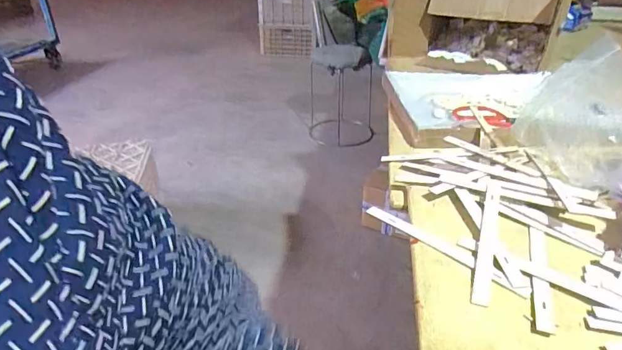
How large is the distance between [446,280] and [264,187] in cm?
145.8

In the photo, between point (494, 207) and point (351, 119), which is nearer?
point (494, 207)

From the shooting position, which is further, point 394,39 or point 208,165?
point 208,165

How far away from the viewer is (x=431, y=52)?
1.14 m

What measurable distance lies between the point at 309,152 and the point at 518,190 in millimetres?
1579

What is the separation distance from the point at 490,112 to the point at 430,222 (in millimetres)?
378

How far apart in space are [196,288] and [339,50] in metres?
1.77

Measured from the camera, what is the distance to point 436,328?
0.39 metres

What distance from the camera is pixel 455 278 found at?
17.57 inches

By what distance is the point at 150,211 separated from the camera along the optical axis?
0.963 feet

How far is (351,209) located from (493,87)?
815mm

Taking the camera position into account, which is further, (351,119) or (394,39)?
(351,119)

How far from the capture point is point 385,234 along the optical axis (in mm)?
1530

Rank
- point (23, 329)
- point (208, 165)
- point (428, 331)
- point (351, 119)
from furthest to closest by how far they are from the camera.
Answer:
1. point (351, 119)
2. point (208, 165)
3. point (428, 331)
4. point (23, 329)

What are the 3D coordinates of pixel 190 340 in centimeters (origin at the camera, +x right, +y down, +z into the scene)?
(-8.5, 11.6, 30.9)

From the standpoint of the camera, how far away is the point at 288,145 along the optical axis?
213.6cm

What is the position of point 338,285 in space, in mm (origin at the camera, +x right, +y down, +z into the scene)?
(89, 356, 1415)

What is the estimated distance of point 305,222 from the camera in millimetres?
1633

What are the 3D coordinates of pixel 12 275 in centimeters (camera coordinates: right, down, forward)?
(-10.1, 3.4, 15.0)

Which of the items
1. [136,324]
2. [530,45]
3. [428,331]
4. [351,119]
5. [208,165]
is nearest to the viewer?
[136,324]

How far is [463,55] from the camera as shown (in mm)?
1120

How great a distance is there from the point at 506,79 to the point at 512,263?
0.61 metres

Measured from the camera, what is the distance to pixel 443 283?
0.44 metres
